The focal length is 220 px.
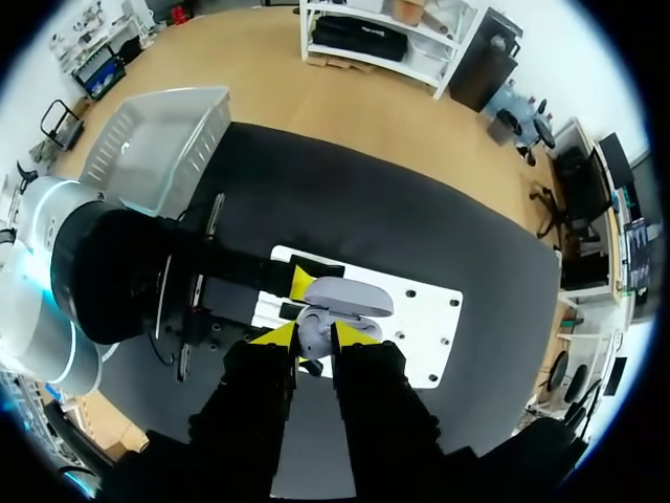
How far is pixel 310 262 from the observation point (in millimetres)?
271

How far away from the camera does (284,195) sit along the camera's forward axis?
321 mm

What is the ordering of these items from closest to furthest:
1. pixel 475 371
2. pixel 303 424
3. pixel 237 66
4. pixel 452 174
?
1. pixel 303 424
2. pixel 475 371
3. pixel 452 174
4. pixel 237 66

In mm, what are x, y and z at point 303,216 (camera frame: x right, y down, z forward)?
(-27, -40, 315)

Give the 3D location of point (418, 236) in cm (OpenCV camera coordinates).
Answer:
(14.6, -1.2, 31.7)

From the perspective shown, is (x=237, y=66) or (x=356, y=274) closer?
(x=356, y=274)

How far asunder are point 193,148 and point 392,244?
327 millimetres

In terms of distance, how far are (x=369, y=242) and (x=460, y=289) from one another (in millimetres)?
173

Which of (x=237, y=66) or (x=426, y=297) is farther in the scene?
(x=237, y=66)

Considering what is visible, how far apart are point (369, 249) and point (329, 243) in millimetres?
57

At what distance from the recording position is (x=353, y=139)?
1222 millimetres

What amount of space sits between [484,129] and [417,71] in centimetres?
75.4

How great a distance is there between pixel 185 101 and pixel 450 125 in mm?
1719

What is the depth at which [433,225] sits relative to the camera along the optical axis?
0.322 meters

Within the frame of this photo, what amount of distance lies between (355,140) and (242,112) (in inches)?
31.07

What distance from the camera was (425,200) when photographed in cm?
33.0

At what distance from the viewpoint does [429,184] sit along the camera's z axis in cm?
33.7

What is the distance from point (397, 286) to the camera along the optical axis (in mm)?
293

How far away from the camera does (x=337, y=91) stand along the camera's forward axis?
1.309 metres

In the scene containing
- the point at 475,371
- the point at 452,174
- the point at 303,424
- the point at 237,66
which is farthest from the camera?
the point at 237,66

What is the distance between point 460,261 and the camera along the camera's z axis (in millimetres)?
312

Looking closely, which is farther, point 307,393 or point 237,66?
point 237,66

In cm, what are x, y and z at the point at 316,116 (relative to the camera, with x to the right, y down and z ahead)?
(-3.6, -81.2, 125.0)
